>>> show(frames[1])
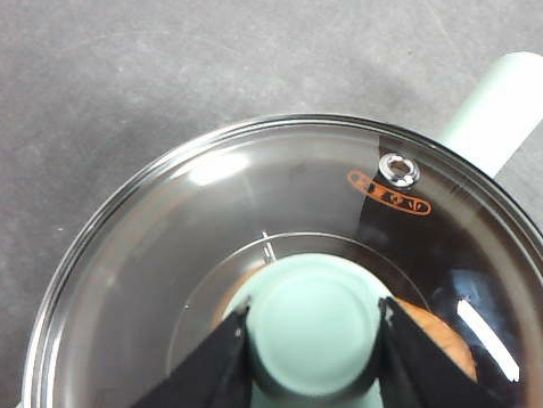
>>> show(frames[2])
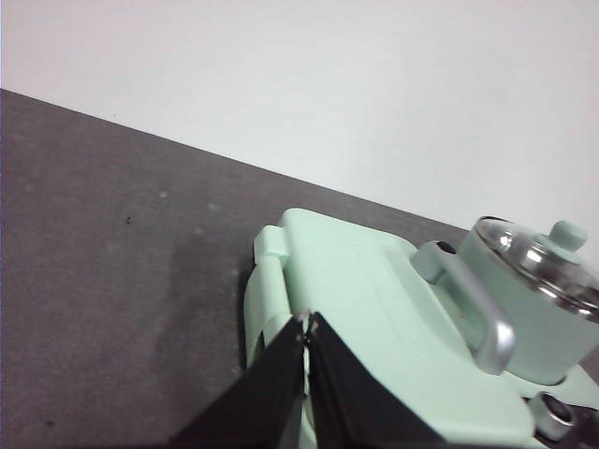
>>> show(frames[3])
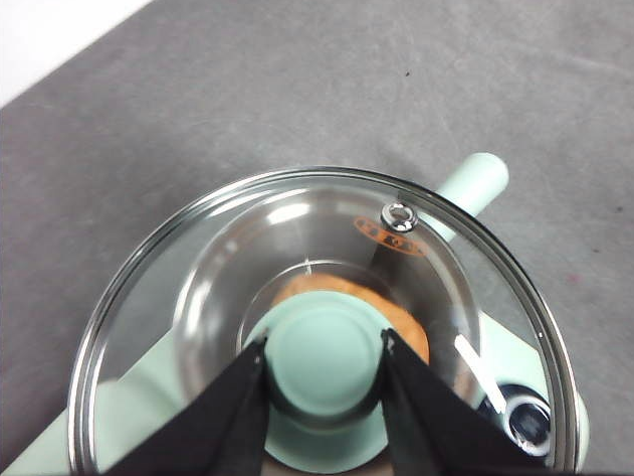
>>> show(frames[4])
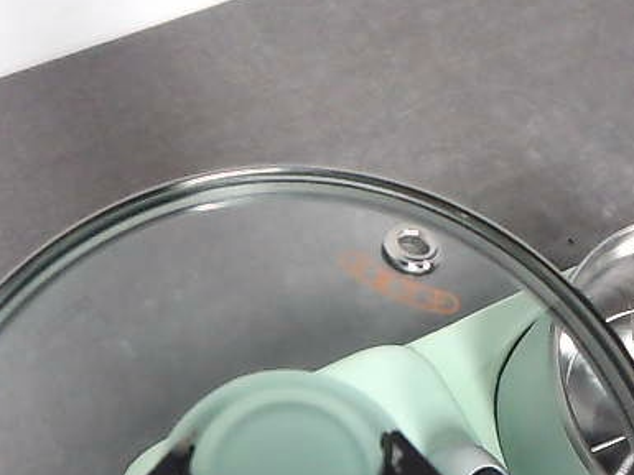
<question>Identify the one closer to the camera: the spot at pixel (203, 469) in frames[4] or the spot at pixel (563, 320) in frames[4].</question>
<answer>Measured from the camera, the closer of the spot at pixel (203, 469) in frames[4] and the spot at pixel (563, 320) in frames[4] is the spot at pixel (203, 469) in frames[4].</answer>
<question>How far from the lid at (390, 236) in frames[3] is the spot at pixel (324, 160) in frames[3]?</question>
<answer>The 3D distance between the spot at pixel (324, 160) in frames[3] and the lid at (390, 236) in frames[3] comes to 266 mm.</answer>
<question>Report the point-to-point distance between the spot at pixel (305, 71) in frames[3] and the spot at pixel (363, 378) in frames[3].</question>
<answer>Measured point to point, the spot at pixel (305, 71) in frames[3] and the spot at pixel (363, 378) in frames[3] are 432 mm apart.</answer>
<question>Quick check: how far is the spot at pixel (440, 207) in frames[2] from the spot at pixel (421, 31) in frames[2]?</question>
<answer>The spot at pixel (440, 207) in frames[2] and the spot at pixel (421, 31) in frames[2] sit about 348 mm from each other.</answer>
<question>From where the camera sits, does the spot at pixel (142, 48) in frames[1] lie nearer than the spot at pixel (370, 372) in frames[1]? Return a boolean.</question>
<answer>false</answer>
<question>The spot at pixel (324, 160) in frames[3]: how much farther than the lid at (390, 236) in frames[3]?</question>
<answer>Along the optical axis, the spot at pixel (324, 160) in frames[3] is offset behind the lid at (390, 236) in frames[3] by 254 mm.</answer>
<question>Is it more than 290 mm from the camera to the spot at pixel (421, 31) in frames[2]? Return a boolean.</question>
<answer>true</answer>
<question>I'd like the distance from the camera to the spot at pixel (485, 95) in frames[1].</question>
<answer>Along the camera's viewing axis, the spot at pixel (485, 95) in frames[1] is 214 mm out.</answer>
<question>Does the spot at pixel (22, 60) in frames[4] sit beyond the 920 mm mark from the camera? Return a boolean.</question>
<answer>false</answer>
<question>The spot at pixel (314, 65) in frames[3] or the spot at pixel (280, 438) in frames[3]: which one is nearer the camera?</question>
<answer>Comparing the spot at pixel (314, 65) in frames[3] and the spot at pixel (280, 438) in frames[3], the smaller distance from the camera belongs to the spot at pixel (280, 438) in frames[3].</answer>
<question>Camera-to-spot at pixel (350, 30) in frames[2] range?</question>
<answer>The range from the camera to the spot at pixel (350, 30) in frames[2] is 666 mm.</answer>
